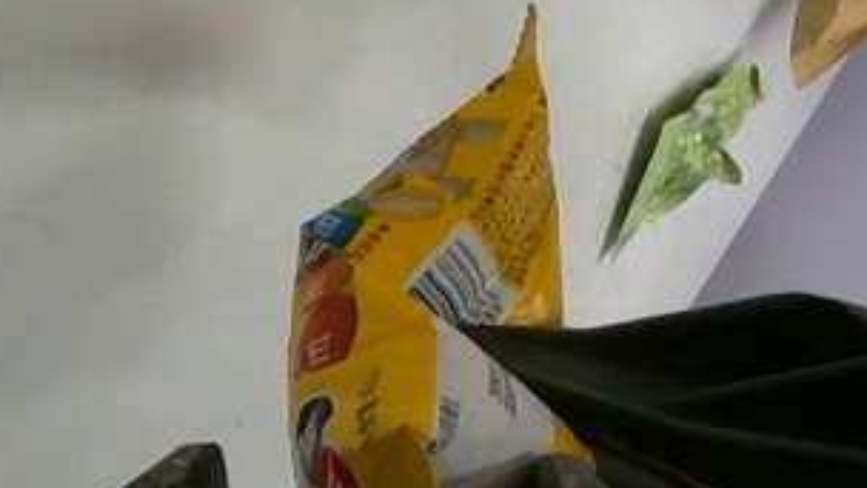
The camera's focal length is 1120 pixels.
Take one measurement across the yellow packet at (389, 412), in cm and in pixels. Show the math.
Physical span ≈ 3.3 cm
Edge pixels: (294, 422), (535, 399)
Span in pixels = √((535 − 294)² + (422 − 399)²) = 242 px
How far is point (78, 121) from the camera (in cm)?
19.9
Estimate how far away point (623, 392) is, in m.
0.17
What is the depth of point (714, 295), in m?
0.86
